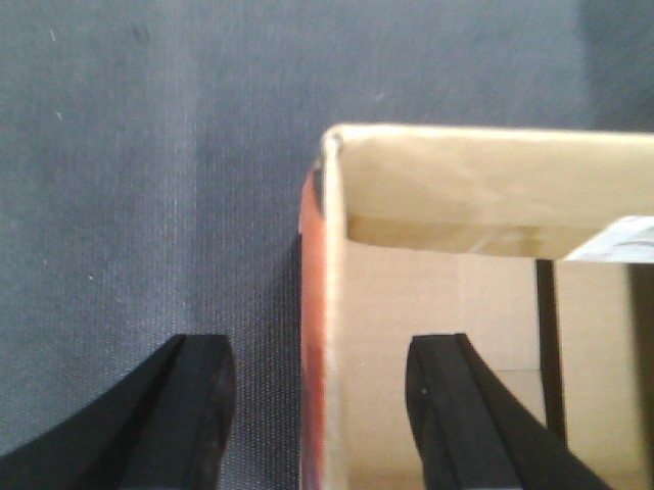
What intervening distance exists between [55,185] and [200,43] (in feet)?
0.346

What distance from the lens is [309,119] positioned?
0.268 meters

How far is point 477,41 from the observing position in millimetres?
281

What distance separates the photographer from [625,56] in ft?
0.939

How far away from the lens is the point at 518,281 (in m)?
0.259

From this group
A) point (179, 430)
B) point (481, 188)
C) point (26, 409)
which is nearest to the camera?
point (179, 430)

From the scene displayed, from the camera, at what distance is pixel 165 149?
0.263 m

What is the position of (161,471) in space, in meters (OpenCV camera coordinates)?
(-0.021, 0.034, 0.070)

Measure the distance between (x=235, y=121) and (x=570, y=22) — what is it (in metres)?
0.198

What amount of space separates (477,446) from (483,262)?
0.194 metres

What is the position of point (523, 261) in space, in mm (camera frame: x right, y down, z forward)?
(107, 20, 260)

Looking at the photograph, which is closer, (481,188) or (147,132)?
(481,188)

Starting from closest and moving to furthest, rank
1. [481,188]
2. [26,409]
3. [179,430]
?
[179,430], [481,188], [26,409]

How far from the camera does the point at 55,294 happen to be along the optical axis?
24.8cm

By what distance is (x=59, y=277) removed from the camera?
0.816ft

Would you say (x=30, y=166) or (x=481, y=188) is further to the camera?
(x=30, y=166)

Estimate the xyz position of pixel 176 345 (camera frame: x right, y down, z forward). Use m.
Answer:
(-0.028, 0.024, 0.100)

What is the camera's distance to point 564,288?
0.261 metres

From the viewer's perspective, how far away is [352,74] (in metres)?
0.273

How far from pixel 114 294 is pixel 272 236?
3.22 inches

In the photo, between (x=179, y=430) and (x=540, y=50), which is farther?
(x=540, y=50)

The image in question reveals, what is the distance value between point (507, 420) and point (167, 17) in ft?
0.866

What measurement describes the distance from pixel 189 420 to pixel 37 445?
21mm
